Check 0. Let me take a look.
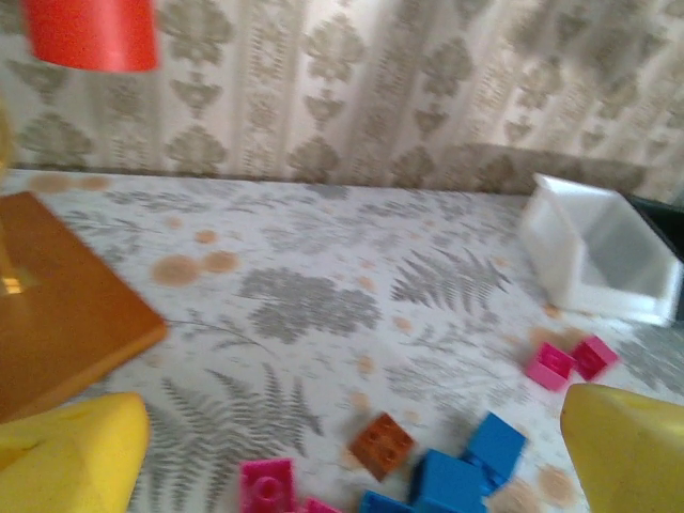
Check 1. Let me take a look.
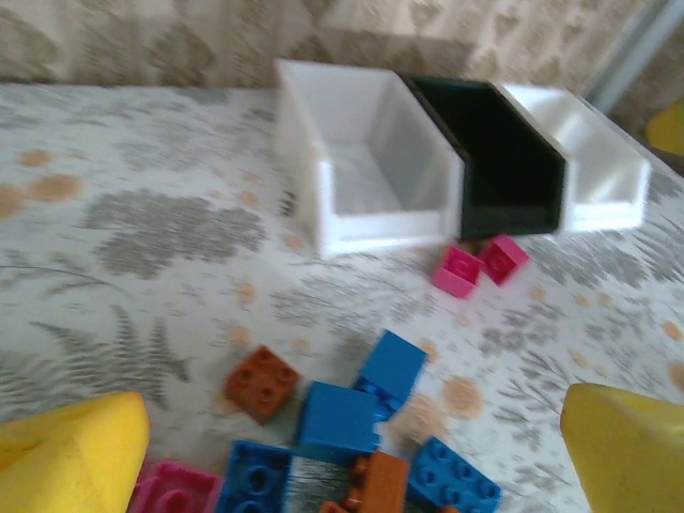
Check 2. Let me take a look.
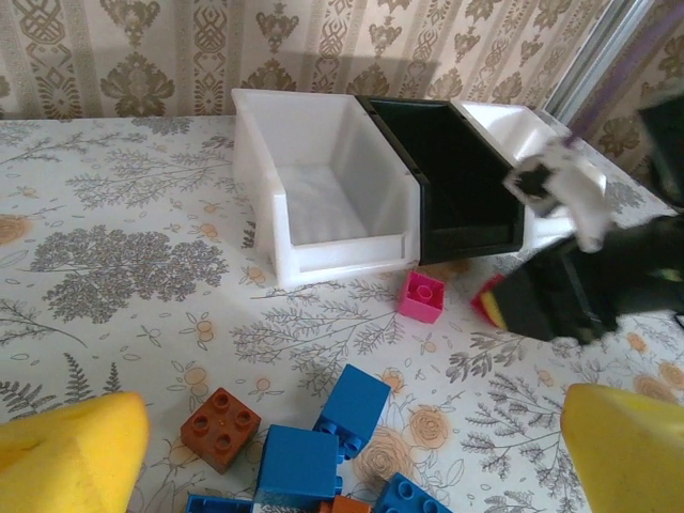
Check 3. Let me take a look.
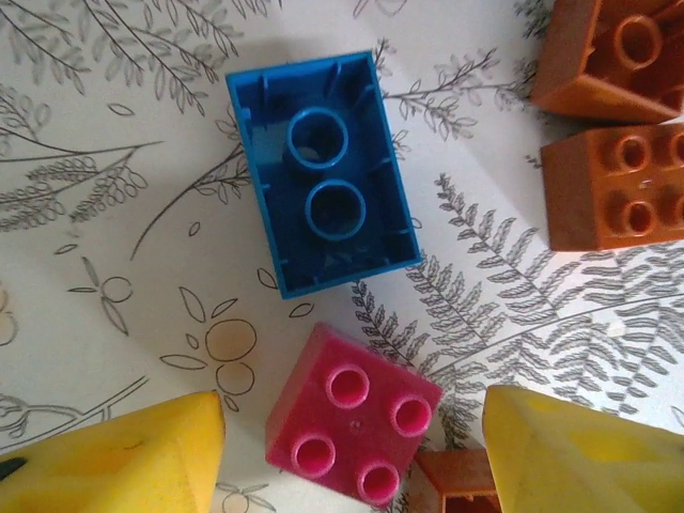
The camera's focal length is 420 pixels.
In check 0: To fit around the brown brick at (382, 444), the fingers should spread 0.04m.
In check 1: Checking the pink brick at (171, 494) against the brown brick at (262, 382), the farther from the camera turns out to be the brown brick.
